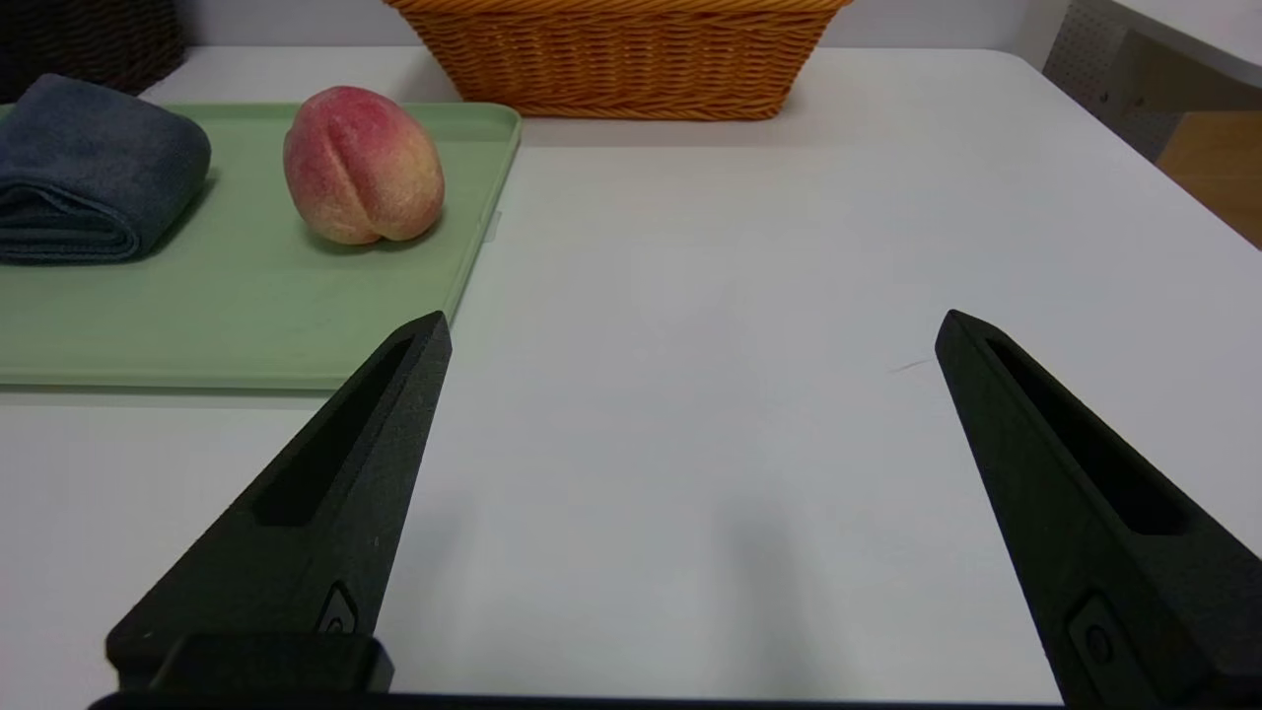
Operator: Is a gripper opening of 10 cm wide enough to fit around the peach at pixel <361, 156>? Reply YES or NO.
Robot: YES
Operator: answer left or right: which way must the peach at pixel <361, 156> move to be horizontally centred in the image?
Robot: right
Operator: Looking at this image, is the orange basket at pixel <694, 60> placed to the right or the left of the peach at pixel <361, 156>?
Robot: right
Operator: which way does the tray at pixel <260, 307> move in the image to get to the orange basket at pixel <694, 60>, up or down?
Robot: up
Operator: If the robot picked up the orange basket at pixel <694, 60>, would it need to carry it left or right to reach the tray at pixel <260, 307>?
Robot: left
Operator: From the peach at pixel <361, 156>, which vertical direction in the image leads to the tray at pixel <260, 307>? Say up or down.
Robot: down
